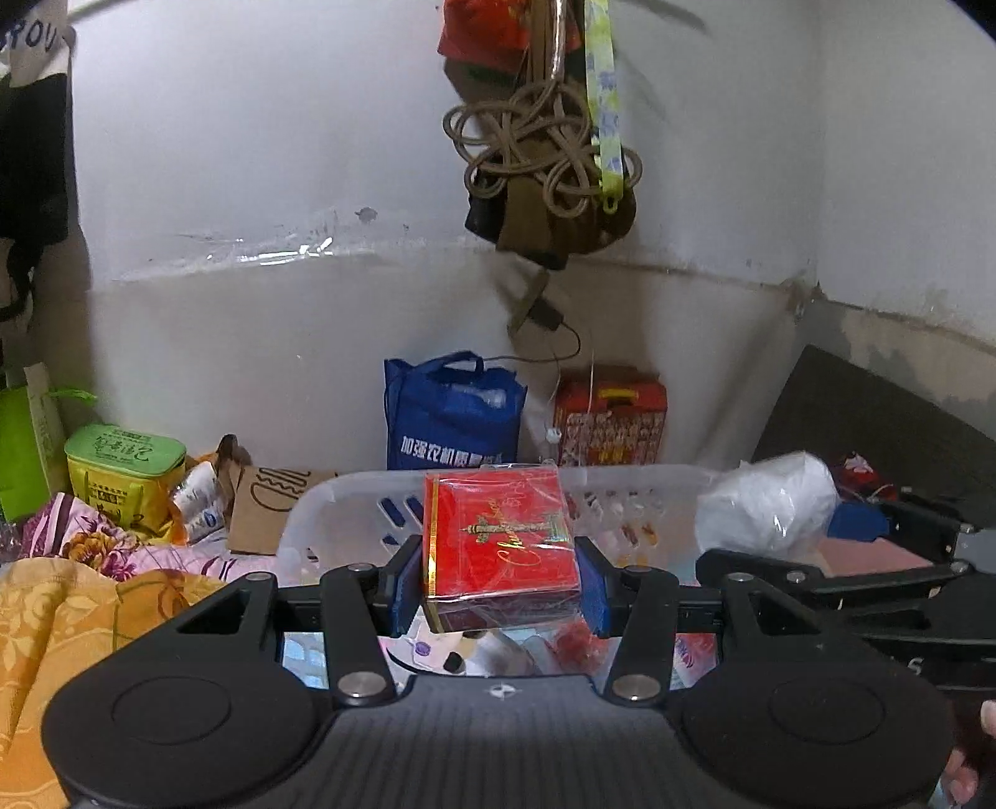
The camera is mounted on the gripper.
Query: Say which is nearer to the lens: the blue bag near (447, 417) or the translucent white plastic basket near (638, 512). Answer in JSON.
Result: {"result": "translucent white plastic basket"}
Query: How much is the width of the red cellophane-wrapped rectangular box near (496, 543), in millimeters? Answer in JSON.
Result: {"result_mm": 46}
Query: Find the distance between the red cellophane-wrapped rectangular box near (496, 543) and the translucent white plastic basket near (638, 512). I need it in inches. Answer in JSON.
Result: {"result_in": 7.7}
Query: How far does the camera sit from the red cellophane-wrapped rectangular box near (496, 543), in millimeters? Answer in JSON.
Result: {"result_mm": 140}
